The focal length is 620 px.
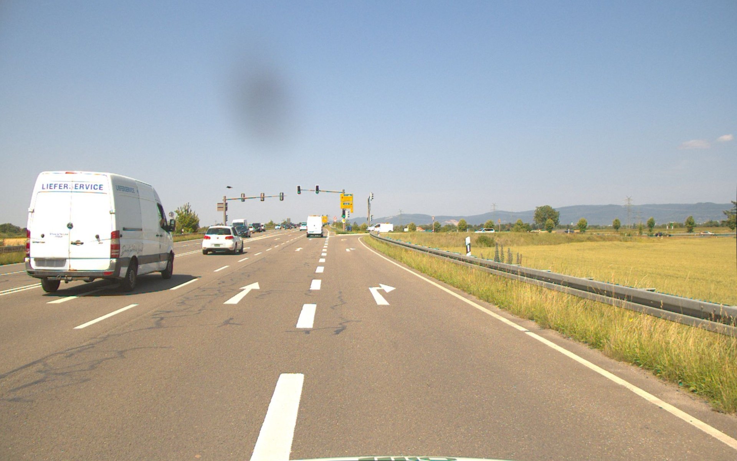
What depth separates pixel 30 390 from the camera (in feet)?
18.9

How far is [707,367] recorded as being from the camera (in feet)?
19.5

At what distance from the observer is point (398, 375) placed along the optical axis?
662 cm

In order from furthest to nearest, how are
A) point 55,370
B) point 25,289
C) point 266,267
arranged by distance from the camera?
point 266,267 > point 25,289 > point 55,370

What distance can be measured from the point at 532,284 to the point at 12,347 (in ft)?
27.0

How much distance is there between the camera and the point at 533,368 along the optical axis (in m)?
6.97

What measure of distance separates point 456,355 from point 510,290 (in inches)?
214

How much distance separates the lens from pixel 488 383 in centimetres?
631

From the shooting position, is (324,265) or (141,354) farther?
(324,265)

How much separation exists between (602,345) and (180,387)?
5345 millimetres

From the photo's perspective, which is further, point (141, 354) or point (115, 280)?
point (115, 280)

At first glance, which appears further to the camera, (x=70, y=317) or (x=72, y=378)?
(x=70, y=317)

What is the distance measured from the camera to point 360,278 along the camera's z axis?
19.2 metres

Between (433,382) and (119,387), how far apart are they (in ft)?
10.1

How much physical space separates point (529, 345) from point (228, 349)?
13.0 feet

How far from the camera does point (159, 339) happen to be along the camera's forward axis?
28.0 feet

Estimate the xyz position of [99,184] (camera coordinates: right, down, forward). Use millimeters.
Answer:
(-5698, -839, 12837)

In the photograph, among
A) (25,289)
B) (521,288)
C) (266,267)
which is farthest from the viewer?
(266,267)

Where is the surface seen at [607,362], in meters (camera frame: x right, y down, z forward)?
(2.73, 1.52, 7.27)

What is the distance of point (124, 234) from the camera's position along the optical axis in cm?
1379

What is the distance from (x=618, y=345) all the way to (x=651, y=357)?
0.69 metres

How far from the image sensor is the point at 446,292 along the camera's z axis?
15.3 metres

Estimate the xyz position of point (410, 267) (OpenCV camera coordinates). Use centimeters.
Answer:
(143, 153, 2455)
